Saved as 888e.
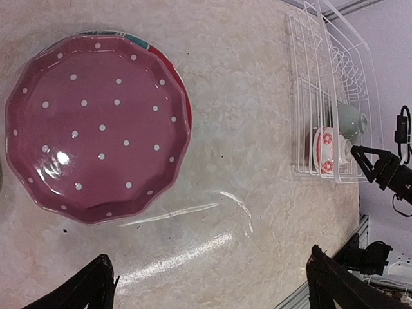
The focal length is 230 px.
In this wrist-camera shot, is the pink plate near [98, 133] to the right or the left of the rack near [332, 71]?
left

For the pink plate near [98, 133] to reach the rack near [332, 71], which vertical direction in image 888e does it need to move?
up

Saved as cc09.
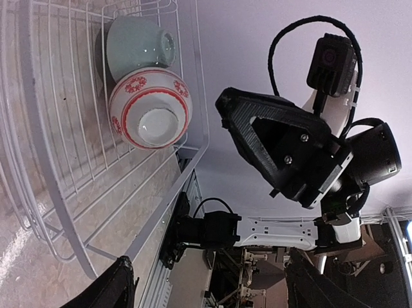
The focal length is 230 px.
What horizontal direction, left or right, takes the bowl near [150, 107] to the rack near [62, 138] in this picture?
left

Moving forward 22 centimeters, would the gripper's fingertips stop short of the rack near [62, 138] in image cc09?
no

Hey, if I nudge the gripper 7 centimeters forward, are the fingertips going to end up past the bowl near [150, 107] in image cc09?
no

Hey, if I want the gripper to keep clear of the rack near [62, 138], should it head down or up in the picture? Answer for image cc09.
down

